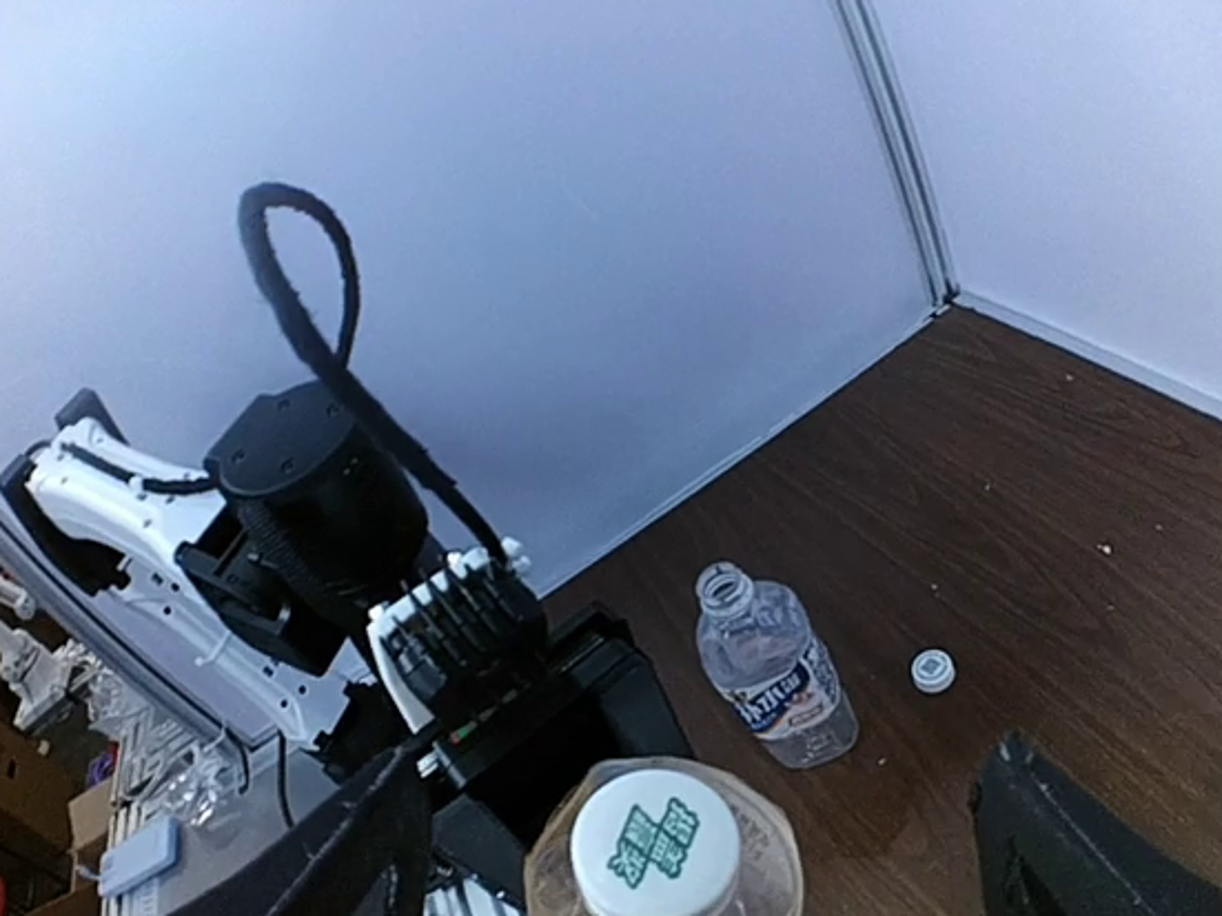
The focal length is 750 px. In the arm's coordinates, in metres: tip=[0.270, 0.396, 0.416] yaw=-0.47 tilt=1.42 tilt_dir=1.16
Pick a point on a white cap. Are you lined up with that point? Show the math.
White cap: pixel (653, 837)
Where the gripper would land if it went straight down: below the image
Offset right in the image ≈ -0.018 m
Offset up in the image ≈ 0.005 m
Image right, in the arm's axes = (cos(yaw), sin(yaw)) = (cos(-0.47), sin(-0.47)) = (0.892, -0.453)
Image up, in the arm's axes = (-sin(yaw), cos(yaw)) = (0.453, 0.892)
Move = offset right × image right + offset up × image up = -0.018 × (0.892, -0.453) + 0.005 × (0.453, 0.892) = (-0.014, 0.013) m
Target = tip + move = (0.270, 0.396) + (-0.014, 0.013) = (0.256, 0.409) m
Distance to move = √((-0.014)² + 0.013²) = 0.019 m
Lined up (within 0.02 m)? 0.019 < 0.02, so yes
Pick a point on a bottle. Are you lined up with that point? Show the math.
Bottle: pixel (761, 653)
Where the gripper would land if it went straight down: below the image
Offset right in the image ≈ -0.064 m
Offset up in the image ≈ 0.216 m
Image right, in the arm's axes = (cos(yaw), sin(yaw)) = (cos(-0.47), sin(-0.47)) = (0.892, -0.453)
Image up, in the arm's axes = (-sin(yaw), cos(yaw)) = (0.453, 0.892)
Move = offset right × image right + offset up × image up = -0.064 × (0.892, -0.453) + 0.216 × (0.453, 0.892) = (0.041, 0.222) m
Target = tip + move = (0.270, 0.396) + (0.041, 0.222) = (0.311, 0.618) m
Distance to move = √(0.041² + 0.222²) = 0.226 m
Lined up (within 0.02 m)? 0.226 ≥ 0.02, so no
